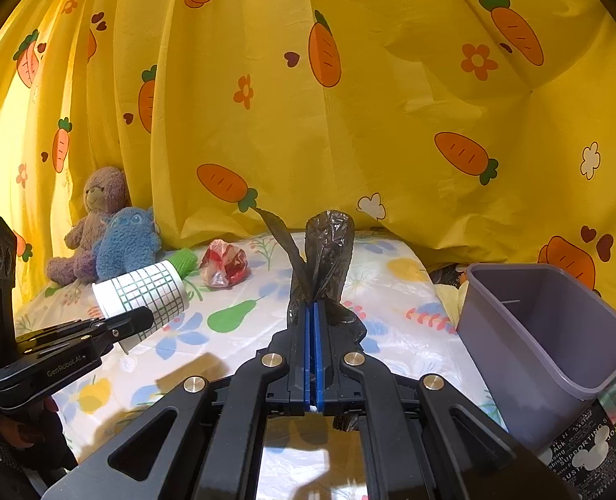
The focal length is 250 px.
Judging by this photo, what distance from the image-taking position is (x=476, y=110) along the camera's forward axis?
15.31 inches

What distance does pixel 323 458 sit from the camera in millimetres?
162

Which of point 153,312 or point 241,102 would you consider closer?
point 153,312

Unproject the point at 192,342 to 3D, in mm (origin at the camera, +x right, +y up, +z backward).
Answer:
(-160, -129, -308)

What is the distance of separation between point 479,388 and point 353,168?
0.398 meters

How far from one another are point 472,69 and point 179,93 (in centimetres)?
63.2

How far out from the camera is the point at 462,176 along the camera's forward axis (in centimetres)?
47.0

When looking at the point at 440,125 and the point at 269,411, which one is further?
the point at 440,125

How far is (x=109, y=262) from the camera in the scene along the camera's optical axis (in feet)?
1.524

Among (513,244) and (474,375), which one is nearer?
(474,375)

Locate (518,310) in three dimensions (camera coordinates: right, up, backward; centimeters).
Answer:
(33.8, -9.9, -29.2)

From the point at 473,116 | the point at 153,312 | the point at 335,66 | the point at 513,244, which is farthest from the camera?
the point at 513,244

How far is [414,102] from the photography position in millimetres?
437

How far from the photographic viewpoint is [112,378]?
0.759 ft

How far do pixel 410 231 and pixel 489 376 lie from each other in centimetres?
36.9

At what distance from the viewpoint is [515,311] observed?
0.292 metres

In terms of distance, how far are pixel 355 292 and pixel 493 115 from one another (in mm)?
482

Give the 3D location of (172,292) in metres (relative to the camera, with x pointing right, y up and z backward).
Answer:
(-0.115, -0.036, -0.191)

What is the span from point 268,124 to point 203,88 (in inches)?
8.24

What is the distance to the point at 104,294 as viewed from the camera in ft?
0.501

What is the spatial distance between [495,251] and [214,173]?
71.6 cm

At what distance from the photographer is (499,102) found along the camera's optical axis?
355mm

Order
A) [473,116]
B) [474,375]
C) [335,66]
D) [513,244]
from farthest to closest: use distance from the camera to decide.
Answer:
[513,244] → [473,116] → [335,66] → [474,375]
